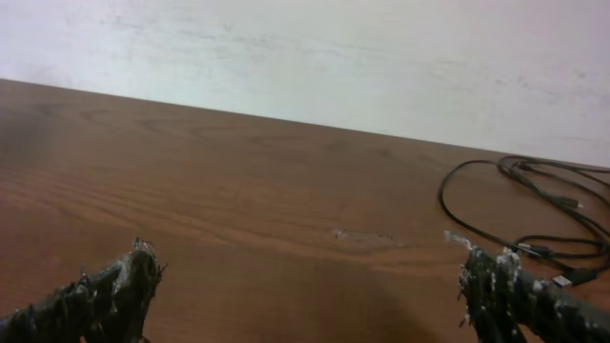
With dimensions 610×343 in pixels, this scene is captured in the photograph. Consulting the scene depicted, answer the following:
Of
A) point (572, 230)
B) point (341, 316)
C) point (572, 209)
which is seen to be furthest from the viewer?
point (572, 209)

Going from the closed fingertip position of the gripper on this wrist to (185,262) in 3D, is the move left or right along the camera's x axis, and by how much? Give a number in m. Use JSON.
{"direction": "left", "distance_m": 0.114}

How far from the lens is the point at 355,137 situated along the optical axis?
59.4cm

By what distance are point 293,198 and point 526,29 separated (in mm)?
471

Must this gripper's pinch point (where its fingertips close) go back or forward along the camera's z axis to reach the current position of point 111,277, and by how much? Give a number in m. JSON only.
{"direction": "back", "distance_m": 0.018}

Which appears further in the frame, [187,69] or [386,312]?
[187,69]

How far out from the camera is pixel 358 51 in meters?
0.545

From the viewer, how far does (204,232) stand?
339 mm

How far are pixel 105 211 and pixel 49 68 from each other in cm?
48.2

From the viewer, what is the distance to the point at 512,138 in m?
0.593

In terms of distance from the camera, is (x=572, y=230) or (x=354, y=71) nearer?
(x=572, y=230)

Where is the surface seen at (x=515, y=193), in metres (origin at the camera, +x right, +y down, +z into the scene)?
(0.333, 0.037, 0.479)

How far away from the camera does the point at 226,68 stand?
588 millimetres

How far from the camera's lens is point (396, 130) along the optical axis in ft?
2.006

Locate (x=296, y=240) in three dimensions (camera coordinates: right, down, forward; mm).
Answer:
(-6, 78, 343)

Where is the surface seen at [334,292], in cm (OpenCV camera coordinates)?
(3.0, 11.5, 29.0)

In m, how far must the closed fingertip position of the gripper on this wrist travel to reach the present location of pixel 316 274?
0.223

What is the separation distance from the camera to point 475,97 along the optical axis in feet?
1.845

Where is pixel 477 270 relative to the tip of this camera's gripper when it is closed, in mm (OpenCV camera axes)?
(50, -7, -8)

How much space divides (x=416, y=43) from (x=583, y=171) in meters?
0.403

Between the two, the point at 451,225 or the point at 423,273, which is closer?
the point at 423,273

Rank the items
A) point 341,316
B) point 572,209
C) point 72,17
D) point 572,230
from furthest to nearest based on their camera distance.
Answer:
point 72,17
point 572,209
point 572,230
point 341,316

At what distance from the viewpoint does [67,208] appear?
34.9 cm

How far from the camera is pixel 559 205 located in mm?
461

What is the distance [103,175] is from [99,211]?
76 millimetres

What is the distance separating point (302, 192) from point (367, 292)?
16.6cm

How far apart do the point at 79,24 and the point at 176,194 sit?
0.445 m
